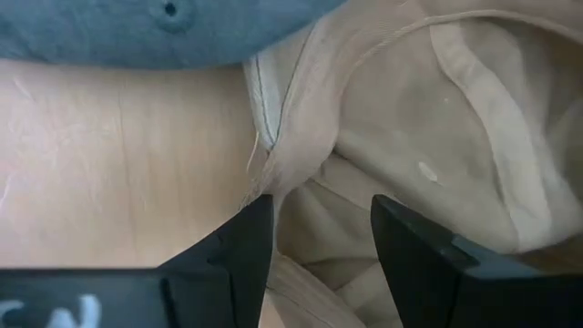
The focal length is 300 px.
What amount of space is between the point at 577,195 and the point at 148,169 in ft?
0.620

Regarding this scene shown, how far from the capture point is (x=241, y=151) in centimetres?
12.2

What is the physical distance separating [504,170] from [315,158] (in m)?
0.087

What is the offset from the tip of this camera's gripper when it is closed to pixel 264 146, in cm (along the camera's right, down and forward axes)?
(-2.1, -2.5, 1.3)

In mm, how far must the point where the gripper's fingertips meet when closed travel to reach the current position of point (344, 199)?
29

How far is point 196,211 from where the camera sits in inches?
4.73

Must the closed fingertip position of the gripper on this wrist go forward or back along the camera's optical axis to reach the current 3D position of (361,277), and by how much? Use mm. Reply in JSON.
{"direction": "forward", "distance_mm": 31}

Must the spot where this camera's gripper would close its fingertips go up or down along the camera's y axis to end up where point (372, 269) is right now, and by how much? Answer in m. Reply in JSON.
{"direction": "down", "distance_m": 0.032}

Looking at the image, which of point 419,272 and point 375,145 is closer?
point 419,272

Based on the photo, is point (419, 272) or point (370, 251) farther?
point (370, 251)

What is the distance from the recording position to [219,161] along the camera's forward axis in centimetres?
12.0

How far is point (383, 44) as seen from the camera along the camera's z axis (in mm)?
125

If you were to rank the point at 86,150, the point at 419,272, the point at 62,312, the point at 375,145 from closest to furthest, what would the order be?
the point at 62,312 < the point at 419,272 < the point at 86,150 < the point at 375,145

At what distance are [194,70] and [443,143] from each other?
11.2 cm

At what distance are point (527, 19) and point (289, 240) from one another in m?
0.143

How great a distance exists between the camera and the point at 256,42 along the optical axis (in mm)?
85

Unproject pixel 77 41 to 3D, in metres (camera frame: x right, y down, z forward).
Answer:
(-0.058, -0.033, 0.080)

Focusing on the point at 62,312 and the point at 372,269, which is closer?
the point at 62,312

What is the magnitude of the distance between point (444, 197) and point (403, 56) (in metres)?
0.066

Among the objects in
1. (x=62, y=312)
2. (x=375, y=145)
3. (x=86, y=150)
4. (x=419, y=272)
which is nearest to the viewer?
(x=62, y=312)

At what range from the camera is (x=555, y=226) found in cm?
13.2

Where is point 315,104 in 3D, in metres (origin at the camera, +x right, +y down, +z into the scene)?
(0.010, -0.022, 0.115)

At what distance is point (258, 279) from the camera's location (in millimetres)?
93

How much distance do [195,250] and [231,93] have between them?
7.0cm

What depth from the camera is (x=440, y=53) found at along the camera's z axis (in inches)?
5.17

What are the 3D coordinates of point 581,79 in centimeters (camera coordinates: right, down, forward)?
(13.2, -3.8, 13.3)

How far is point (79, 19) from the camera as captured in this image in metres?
0.075
